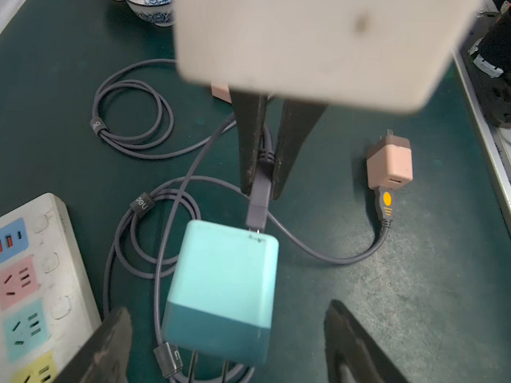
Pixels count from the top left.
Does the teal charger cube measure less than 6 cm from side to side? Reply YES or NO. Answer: YES
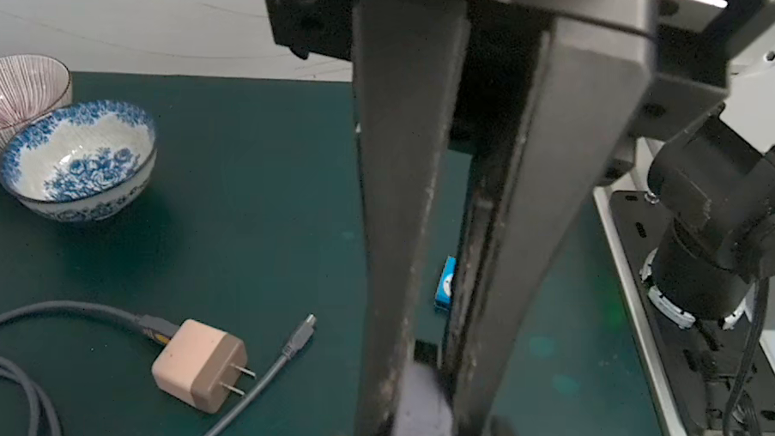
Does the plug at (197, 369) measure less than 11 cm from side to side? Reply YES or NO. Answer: YES
